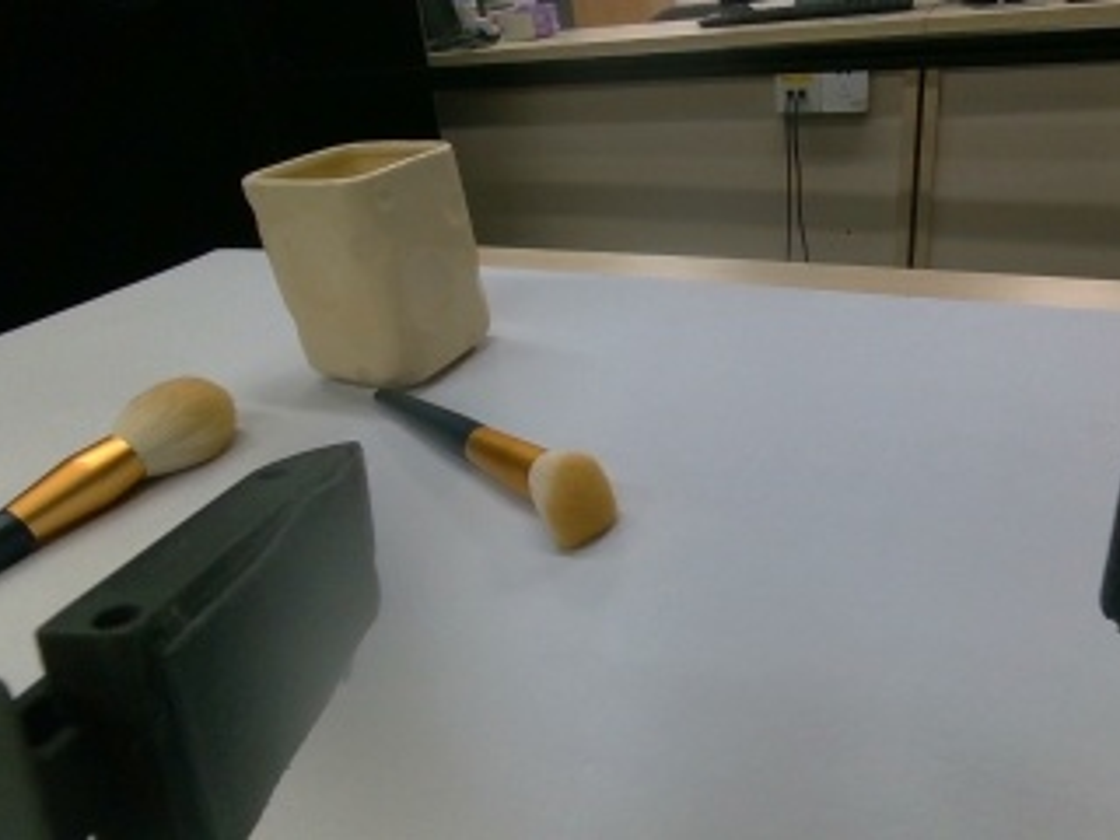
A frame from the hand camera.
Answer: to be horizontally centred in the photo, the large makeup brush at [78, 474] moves right.
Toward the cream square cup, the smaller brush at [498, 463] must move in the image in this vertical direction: up.
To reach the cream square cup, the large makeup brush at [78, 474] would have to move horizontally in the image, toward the right.
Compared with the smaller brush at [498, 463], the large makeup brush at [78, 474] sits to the left in the photo.
